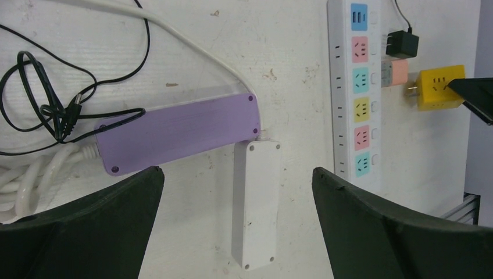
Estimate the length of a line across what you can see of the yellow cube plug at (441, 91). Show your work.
True span ≈ 6.9 cm
Edge pixels: (439, 68), (443, 109)
Apparent span = √((443 − 439)² + (109 − 68)²) = 41 px
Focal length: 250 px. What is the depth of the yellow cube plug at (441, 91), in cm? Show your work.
Depth = focal length × true span / apparent span = 250 × 6.9 / 41 = 42.1 cm
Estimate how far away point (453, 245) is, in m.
0.048
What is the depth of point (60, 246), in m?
0.069
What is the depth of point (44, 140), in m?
0.215
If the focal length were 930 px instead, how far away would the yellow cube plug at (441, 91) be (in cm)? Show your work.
Depth = focal length × true span / apparent span = 930 × 6.9 / 41 = 156.5 cm
